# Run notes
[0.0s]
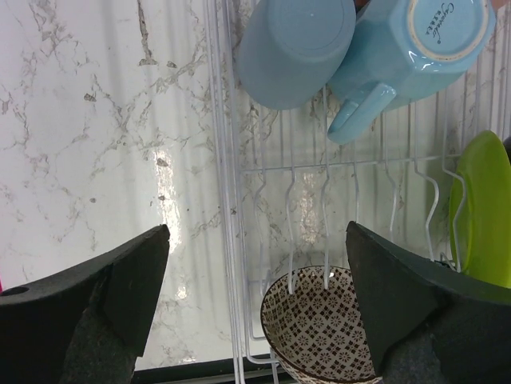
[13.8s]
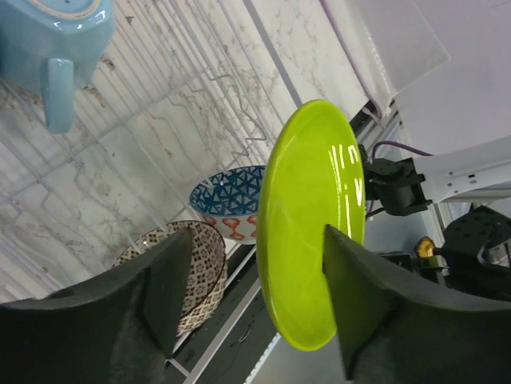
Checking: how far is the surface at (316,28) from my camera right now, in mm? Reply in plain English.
The camera depth at the surface at (316,28) is 562 millimeters.
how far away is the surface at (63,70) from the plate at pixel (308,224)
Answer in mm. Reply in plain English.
The vector from the plate at pixel (308,224) to the surface at (63,70) has a length of 195 millimeters.
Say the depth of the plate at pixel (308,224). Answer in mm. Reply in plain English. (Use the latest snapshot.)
The camera depth at the plate at pixel (308,224) is 214 millimeters.
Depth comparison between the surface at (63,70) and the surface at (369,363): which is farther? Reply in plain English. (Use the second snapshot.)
Of the pair the surface at (63,70) and the surface at (369,363), the one farther out is the surface at (63,70).
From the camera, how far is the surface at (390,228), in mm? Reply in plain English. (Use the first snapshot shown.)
The estimated depth of the surface at (390,228) from the camera is 334 millimeters.
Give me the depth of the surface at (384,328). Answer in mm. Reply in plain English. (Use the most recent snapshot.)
The surface at (384,328) appears at a camera distance of 75 millimeters.
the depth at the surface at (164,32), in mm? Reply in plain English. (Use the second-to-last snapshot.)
The surface at (164,32) has a depth from the camera of 278 millimeters.
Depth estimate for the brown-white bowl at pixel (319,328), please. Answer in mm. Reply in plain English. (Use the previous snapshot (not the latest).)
The depth of the brown-white bowl at pixel (319,328) is 297 millimeters.
